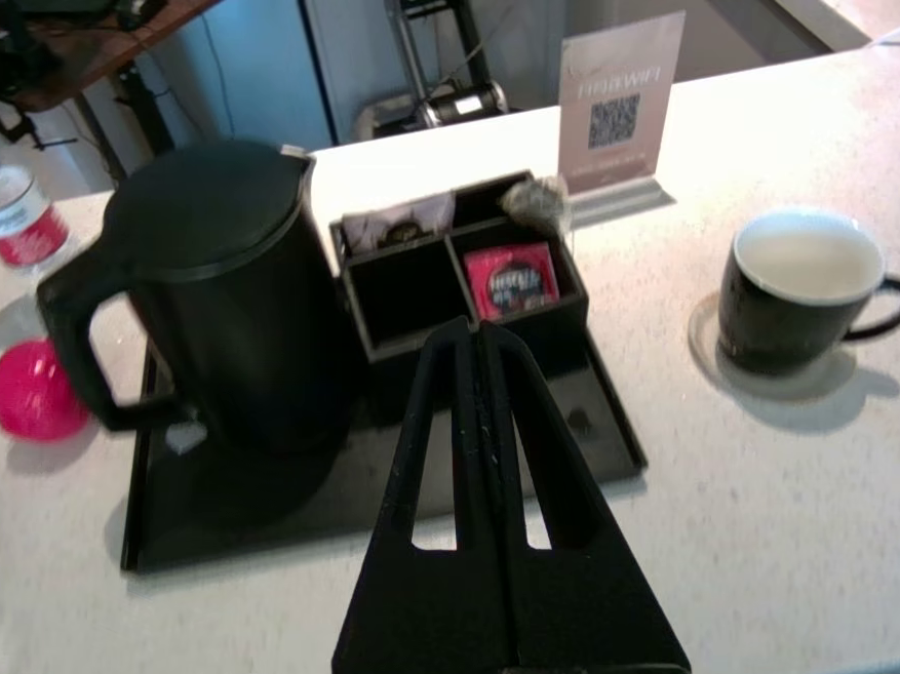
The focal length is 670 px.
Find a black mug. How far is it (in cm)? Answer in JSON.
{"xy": [800, 291], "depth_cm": 42.6}
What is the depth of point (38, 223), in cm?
56.0
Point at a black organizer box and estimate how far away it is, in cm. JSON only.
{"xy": [457, 278], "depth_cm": 50.5}
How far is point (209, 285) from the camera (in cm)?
36.5
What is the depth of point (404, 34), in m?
1.476
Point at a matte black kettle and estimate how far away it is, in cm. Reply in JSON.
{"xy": [221, 299], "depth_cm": 37.4}
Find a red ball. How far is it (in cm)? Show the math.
Pixel: (30, 396)
Endpoints: (5, 350), (57, 442)
Span in the image = sqrt((57 - 5)^2 + (442 - 350)^2) = 106 px
Actual span ≈ 7.9 cm
Distance = focal length * actual span / span in the image = 670 * 7.9 / 106 = 49.9 cm
